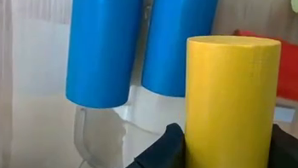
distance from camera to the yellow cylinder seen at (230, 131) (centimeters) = 7.9
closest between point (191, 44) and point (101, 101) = point (191, 44)
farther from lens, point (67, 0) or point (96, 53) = point (67, 0)
